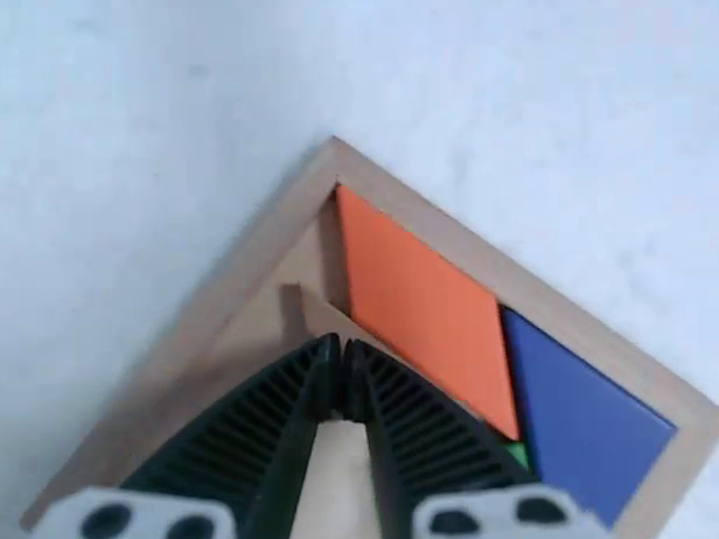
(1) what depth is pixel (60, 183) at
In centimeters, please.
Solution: I'd estimate 13.8 cm.
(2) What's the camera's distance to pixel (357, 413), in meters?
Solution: Depth: 0.115 m.
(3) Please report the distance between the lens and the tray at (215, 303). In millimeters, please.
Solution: The camera is 131 mm from the tray at (215, 303).
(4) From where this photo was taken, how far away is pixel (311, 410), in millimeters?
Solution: It's roughly 109 mm from the lens.
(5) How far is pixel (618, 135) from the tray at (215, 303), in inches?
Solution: Roughly 4.4 in.
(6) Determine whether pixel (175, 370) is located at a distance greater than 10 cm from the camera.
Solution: Yes.
